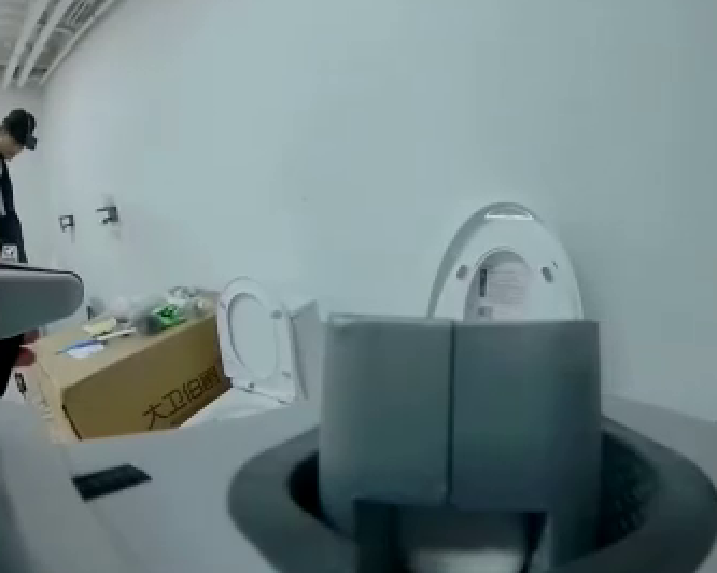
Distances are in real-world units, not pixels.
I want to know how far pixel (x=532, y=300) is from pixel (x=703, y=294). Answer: 545 mm
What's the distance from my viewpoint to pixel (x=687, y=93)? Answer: 462 mm
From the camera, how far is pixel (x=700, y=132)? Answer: 476 mm
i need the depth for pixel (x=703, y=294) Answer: 602 mm
